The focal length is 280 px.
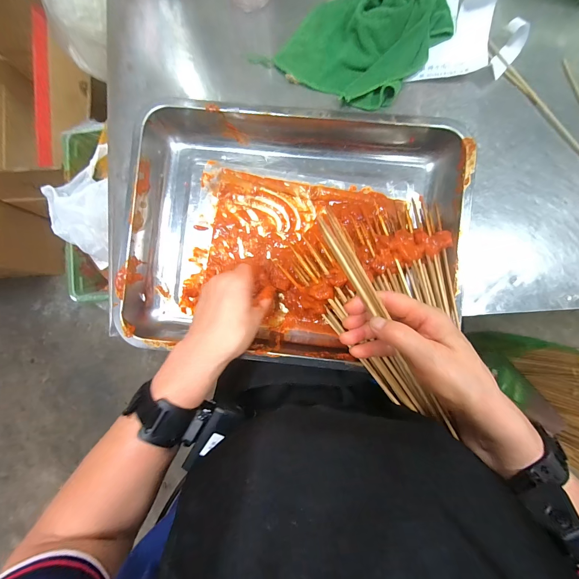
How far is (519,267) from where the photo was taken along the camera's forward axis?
35.4cm

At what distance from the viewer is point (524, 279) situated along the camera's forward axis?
0.35m

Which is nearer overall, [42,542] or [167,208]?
[42,542]

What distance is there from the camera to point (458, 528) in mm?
150

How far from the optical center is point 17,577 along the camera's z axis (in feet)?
0.59

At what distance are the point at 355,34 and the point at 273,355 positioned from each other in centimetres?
42.8

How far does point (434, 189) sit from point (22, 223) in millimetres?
1147

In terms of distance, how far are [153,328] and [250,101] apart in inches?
12.91

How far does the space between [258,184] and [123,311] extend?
225 mm

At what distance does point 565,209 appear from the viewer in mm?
362

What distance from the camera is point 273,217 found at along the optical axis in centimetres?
36.6

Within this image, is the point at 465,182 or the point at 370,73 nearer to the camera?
the point at 465,182

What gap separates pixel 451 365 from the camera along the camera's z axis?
206 mm

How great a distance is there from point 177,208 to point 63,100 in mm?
706

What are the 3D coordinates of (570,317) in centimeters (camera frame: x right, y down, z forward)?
(96.3, 9.8, 97.1)

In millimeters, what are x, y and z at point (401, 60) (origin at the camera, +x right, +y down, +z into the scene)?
(145, -296, 366)

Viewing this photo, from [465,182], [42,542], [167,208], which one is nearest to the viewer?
[42,542]

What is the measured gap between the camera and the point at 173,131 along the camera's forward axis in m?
0.36

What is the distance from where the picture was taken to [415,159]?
355mm

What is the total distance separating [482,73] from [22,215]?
1.20 m

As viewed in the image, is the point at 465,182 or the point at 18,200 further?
the point at 18,200

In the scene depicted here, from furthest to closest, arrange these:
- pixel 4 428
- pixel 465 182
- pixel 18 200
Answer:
pixel 4 428, pixel 18 200, pixel 465 182

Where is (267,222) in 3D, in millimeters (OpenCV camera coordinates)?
(-29, -87, 367)
